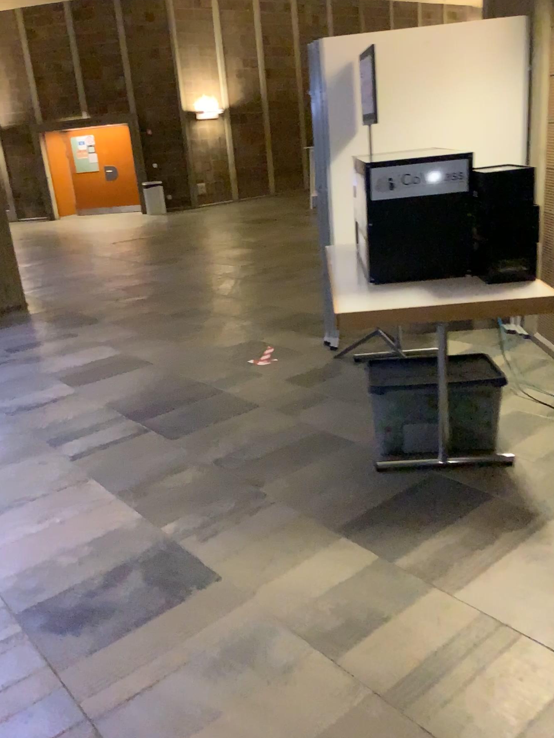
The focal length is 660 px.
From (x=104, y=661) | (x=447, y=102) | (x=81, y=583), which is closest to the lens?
(x=104, y=661)

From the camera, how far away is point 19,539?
8.47ft

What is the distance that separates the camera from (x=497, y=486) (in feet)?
8.77

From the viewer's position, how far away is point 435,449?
2.89 meters

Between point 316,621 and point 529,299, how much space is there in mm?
1463

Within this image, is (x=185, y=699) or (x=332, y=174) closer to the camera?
(x=185, y=699)

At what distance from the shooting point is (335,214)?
14.0 ft

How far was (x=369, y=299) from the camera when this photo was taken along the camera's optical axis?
2736 mm

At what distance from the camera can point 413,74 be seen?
410 cm

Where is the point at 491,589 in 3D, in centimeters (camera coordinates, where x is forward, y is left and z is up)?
(208, -67, -69)

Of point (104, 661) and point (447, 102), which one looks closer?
point (104, 661)

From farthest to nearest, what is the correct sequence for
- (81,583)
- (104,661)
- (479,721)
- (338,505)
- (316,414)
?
(316,414)
(338,505)
(81,583)
(104,661)
(479,721)

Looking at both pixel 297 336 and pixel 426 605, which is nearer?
pixel 426 605

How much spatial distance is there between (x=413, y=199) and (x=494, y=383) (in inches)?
35.0

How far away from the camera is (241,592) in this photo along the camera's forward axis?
216 centimetres

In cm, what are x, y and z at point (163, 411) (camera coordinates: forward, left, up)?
(370, 63, -24)

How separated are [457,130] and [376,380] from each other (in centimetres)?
205

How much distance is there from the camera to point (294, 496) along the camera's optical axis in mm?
2735

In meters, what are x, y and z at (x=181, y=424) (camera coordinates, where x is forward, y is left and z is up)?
(3.52, 0.50, -0.29)

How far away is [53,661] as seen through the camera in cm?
193

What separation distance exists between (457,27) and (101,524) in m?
3.51

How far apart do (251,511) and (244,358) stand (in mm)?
1926

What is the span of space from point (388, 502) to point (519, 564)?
0.58 m
